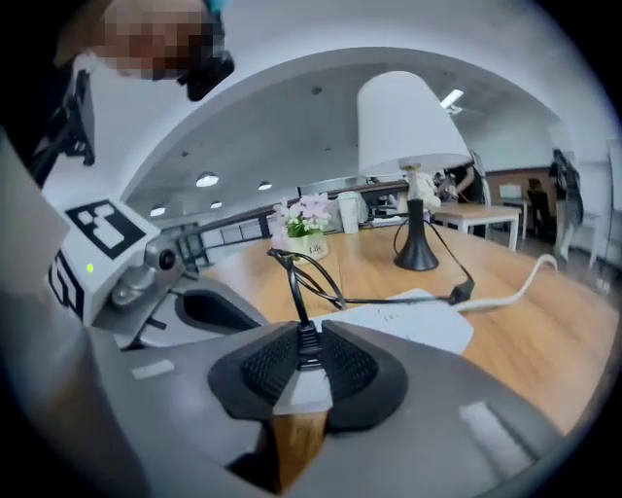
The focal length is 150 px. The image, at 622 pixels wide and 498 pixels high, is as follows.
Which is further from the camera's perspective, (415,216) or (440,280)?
(415,216)

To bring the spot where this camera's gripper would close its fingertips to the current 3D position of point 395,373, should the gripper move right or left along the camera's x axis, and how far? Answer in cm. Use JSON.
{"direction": "right", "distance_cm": 4.1}

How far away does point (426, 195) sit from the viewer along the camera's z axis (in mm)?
739

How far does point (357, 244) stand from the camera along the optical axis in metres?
0.476

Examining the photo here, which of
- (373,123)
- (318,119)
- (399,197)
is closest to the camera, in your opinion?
(373,123)

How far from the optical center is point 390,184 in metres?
0.852

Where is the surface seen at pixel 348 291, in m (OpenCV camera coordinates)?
(0.063, 0.071, 0.236)

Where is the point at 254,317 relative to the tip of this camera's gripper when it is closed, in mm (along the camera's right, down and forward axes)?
(-44, 9, 14)

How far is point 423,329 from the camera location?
0.344ft

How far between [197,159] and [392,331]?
15.185ft

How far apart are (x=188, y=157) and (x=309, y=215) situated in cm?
427.4

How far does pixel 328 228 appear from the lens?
2.418 feet

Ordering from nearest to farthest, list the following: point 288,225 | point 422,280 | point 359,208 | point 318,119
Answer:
point 422,280 < point 288,225 < point 359,208 < point 318,119

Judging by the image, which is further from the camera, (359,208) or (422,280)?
(359,208)

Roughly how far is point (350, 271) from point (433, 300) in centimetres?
17.9

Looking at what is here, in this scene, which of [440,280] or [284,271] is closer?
[440,280]

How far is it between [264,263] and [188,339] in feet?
1.352

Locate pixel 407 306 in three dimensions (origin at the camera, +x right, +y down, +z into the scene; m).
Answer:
(0.104, 0.063, 0.136)

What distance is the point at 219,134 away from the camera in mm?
2352

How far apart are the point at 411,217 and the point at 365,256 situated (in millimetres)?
152

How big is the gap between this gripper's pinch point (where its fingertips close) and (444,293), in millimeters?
212

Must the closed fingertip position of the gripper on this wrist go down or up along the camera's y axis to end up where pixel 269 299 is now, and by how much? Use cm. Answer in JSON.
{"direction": "down", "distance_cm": 4.0}

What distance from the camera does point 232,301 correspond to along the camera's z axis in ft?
0.406

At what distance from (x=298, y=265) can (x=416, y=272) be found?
277 millimetres

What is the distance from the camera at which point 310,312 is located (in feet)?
0.660

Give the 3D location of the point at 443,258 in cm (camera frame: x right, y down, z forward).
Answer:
(29.3, 2.1, 25.8)

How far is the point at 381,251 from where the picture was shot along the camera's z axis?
1.239ft
